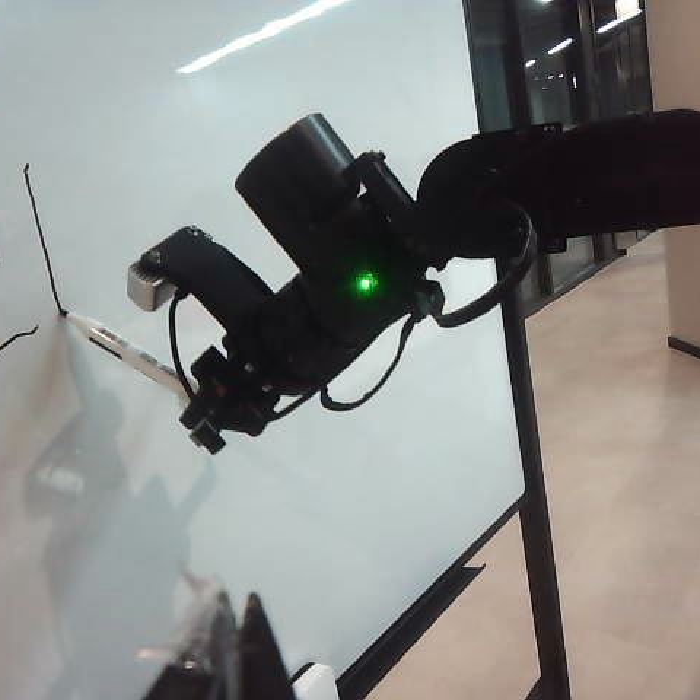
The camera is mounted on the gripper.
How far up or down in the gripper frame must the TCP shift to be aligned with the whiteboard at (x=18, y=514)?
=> The gripper should go 246 mm down.
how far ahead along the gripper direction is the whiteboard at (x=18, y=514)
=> I'd say 286 mm.
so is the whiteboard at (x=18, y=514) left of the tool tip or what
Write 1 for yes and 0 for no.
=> 1
